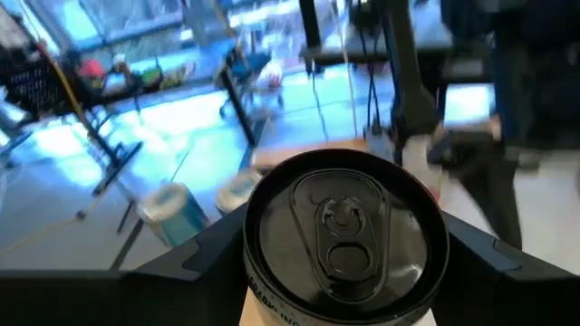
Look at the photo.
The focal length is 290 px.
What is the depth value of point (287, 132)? About 2.55 meters.
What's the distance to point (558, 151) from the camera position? About 0.22 meters.
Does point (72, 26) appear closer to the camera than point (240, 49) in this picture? No.
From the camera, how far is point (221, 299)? About 0.07 meters.
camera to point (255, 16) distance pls About 3.04 meters.
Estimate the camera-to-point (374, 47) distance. About 0.84 meters.
